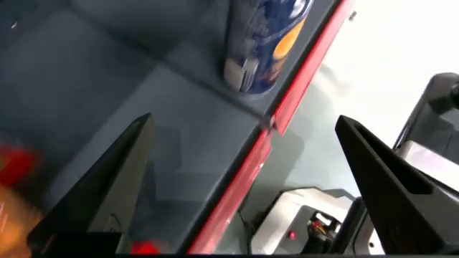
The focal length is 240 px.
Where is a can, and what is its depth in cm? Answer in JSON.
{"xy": [265, 21], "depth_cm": 17.6}
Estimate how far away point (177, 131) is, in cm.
25.2
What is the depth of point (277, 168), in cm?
120.8
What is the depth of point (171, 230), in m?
0.22
